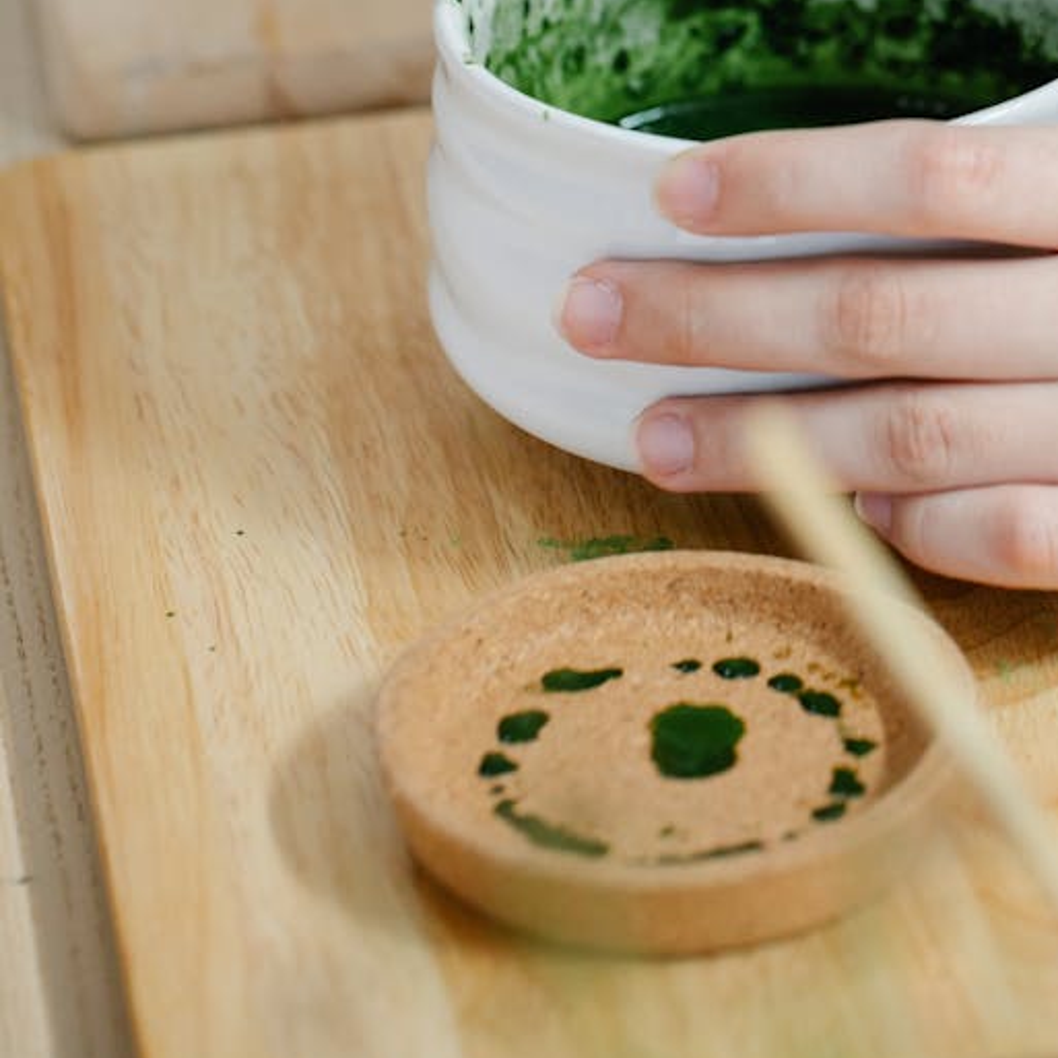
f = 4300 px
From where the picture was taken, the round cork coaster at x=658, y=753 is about 67.0 cm away.
